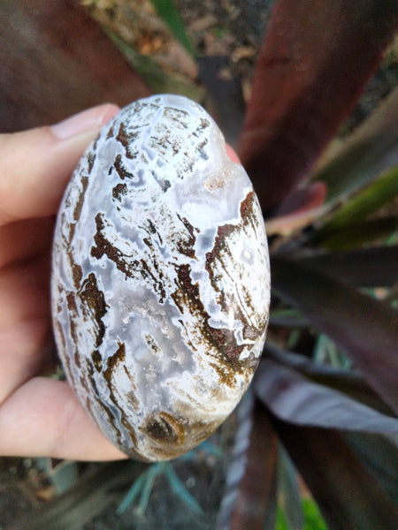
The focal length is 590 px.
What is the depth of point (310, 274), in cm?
16.7
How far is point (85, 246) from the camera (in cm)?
12.1
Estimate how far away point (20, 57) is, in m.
0.136
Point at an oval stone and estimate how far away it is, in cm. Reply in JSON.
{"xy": [160, 277], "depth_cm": 11.8}
